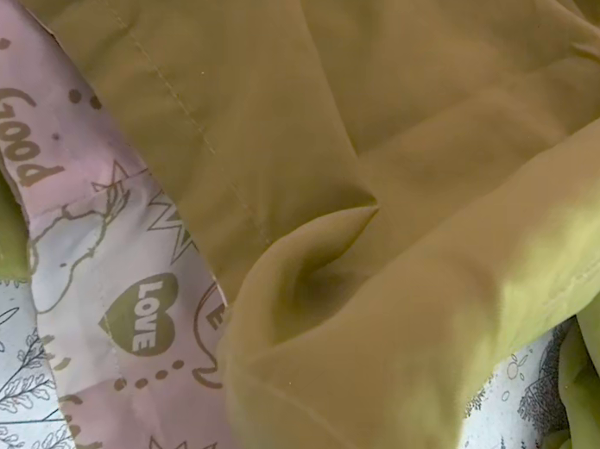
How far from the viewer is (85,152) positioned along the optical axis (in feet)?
0.564

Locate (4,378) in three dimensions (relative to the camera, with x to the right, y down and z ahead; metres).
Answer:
(-0.092, 0.044, 0.211)

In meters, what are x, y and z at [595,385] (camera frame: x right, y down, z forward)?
(0.166, 0.084, 0.315)

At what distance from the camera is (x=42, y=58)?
0.172 meters

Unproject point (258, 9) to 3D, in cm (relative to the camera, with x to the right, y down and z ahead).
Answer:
(-1.2, -6.1, 17.3)

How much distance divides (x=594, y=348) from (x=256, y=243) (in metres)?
0.208

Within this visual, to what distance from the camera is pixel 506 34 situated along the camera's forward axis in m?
0.252

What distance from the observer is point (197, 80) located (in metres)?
0.170

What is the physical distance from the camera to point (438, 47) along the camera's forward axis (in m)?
0.242

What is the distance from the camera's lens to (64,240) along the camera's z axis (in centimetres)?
17.4

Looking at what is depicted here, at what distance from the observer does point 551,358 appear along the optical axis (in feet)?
1.114

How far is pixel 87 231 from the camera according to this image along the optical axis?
6.90 inches

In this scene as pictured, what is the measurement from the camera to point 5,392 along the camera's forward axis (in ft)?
0.695

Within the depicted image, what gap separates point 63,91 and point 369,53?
0.385 feet
